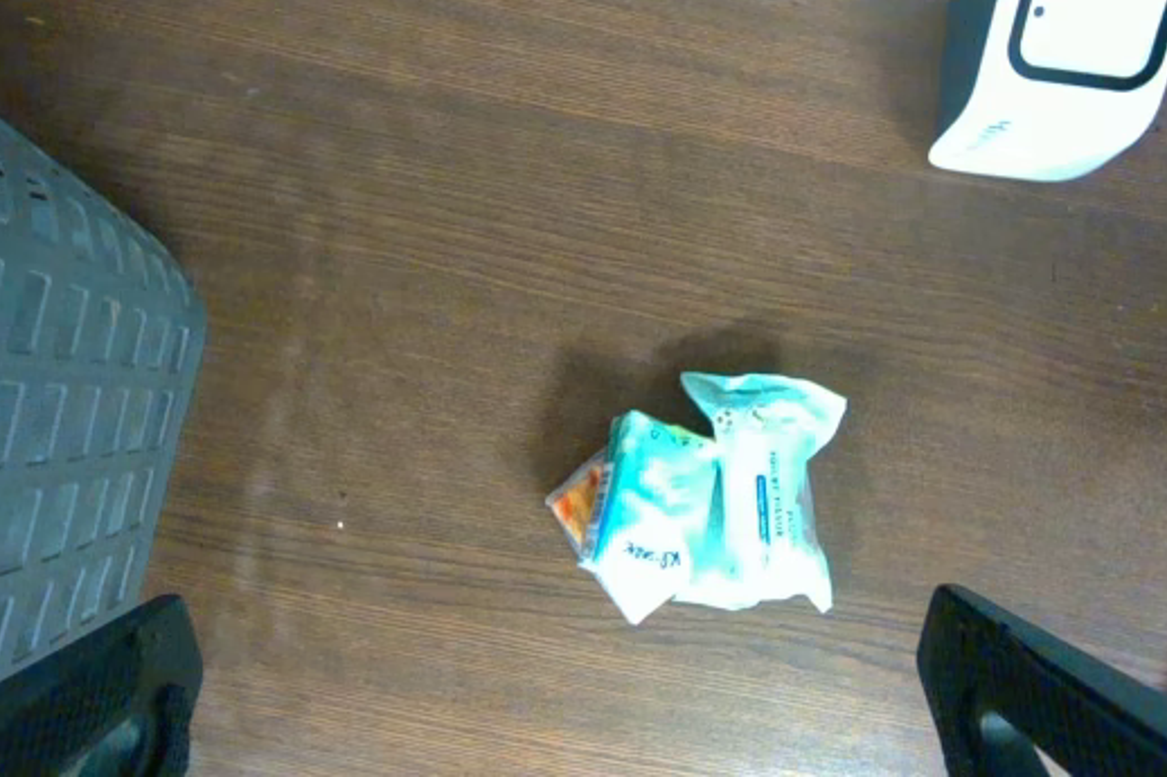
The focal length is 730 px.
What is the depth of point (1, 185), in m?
0.210
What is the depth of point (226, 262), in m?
0.393
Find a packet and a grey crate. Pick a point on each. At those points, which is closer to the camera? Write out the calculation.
Packet: pixel (776, 415), depth ~ 35.1 cm
Grey crate: pixel (25, 318), depth ~ 22.9 cm
Comparison: 22.9 < 35.1
Closer to the camera: grey crate
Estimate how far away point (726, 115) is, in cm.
40.7
